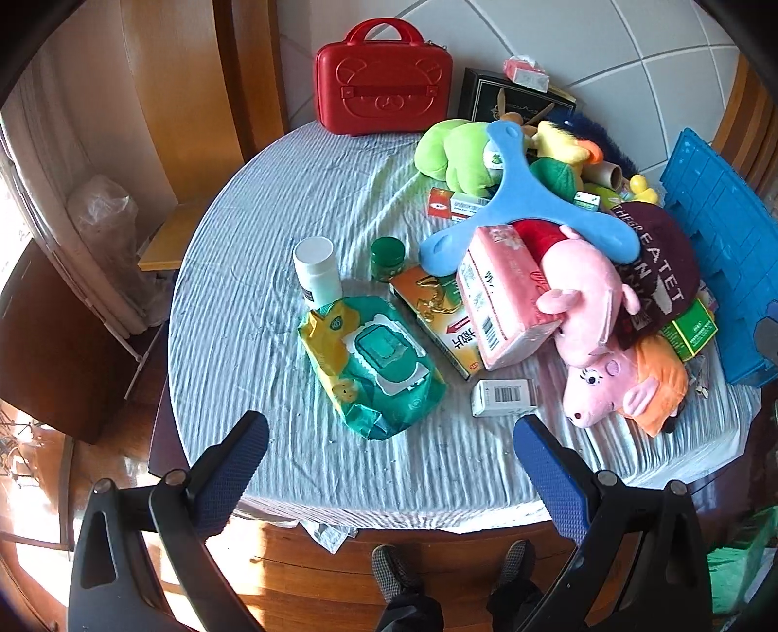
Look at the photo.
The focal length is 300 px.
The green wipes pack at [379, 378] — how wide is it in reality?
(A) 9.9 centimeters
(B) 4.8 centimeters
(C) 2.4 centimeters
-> A
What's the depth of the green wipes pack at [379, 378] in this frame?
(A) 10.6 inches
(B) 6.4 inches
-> A
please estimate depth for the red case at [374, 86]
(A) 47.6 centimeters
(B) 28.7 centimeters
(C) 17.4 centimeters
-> A
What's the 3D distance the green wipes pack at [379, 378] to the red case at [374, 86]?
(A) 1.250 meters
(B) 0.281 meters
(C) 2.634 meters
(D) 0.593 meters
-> D
